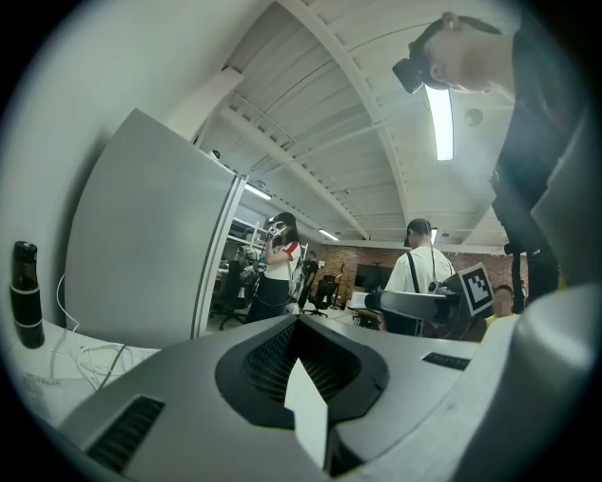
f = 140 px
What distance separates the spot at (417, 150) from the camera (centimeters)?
Approximately 142.5 cm.
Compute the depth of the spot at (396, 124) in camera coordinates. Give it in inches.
Approximately 47.8 in.
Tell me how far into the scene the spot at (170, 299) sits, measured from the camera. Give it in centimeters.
Approximately 39.4 cm.
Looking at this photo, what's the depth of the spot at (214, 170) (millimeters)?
Approximately 495 mm.
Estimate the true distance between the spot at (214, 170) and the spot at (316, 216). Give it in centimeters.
Approximately 430.1 cm.
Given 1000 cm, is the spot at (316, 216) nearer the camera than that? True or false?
True.
